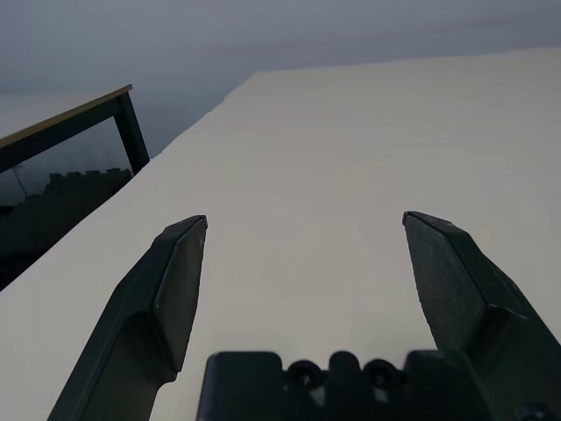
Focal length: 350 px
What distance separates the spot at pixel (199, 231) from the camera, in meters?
roughly 0.113 m
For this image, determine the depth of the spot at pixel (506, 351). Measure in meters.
roughly 0.077 m
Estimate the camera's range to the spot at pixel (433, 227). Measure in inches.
roughly 4.3 in
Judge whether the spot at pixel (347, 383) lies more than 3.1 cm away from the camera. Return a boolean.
true
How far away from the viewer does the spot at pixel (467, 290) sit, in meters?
roughly 0.086 m
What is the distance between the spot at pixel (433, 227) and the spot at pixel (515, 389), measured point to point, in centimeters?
roughly 4.9 cm
